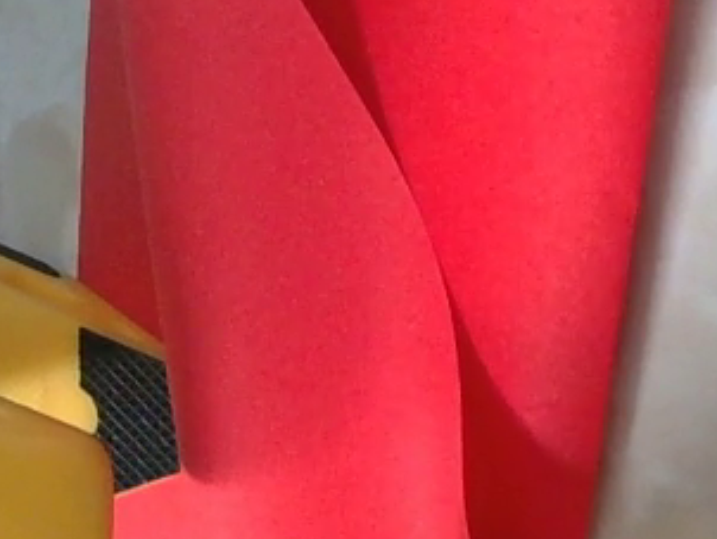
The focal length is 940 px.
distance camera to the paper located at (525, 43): 8 centimeters.
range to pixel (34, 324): 13 centimeters.
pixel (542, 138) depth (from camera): 8 centimeters.
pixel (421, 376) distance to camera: 9 centimeters.
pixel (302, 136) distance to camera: 10 centimeters.
